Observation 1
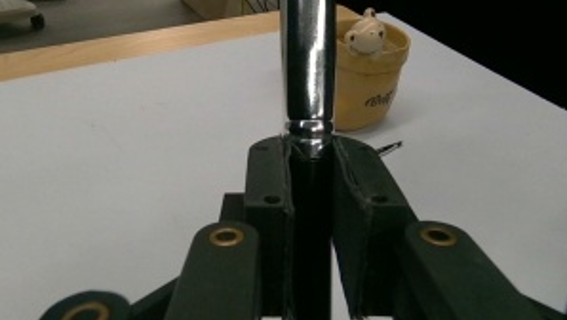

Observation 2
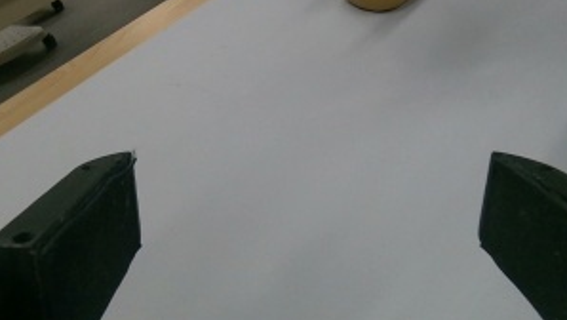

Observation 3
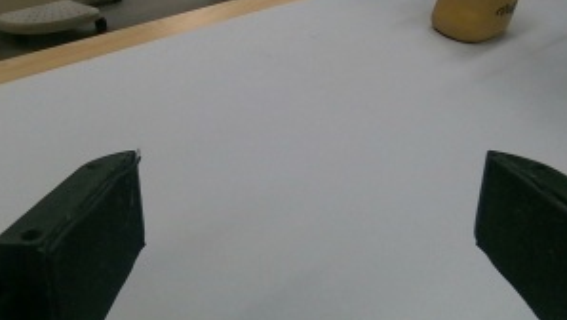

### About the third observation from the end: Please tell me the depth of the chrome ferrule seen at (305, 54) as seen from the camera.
8.8 centimeters.

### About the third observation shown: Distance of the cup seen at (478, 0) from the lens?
40.3 centimeters.

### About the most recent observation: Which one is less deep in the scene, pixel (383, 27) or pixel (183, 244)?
Pixel (183, 244).

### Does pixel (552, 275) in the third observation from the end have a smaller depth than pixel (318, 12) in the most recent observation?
Yes.

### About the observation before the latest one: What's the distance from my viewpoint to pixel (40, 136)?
37.3 centimeters.

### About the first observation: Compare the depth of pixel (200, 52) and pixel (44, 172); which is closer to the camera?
Pixel (44, 172).

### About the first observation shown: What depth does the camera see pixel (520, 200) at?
33.6 centimeters.

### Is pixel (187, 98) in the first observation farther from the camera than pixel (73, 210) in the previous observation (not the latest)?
Yes.

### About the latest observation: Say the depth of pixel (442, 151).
30.5 centimeters.

